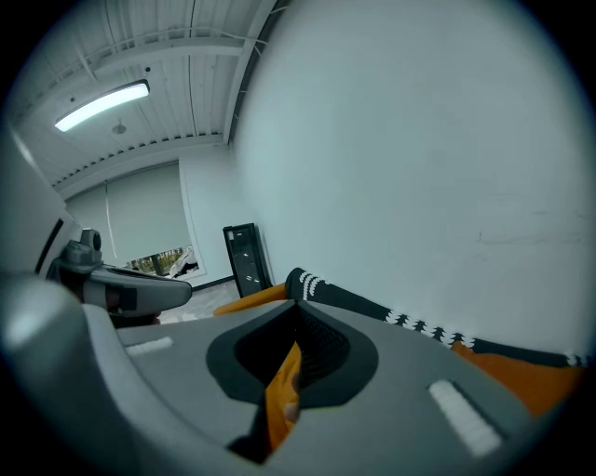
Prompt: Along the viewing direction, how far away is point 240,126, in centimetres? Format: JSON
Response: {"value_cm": 161}

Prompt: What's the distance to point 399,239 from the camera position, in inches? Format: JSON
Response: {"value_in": 15}

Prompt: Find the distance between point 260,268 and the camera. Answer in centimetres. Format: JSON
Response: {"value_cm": 167}

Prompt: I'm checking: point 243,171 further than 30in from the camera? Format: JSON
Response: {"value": true}

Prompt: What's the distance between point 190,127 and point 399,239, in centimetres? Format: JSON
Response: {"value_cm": 299}

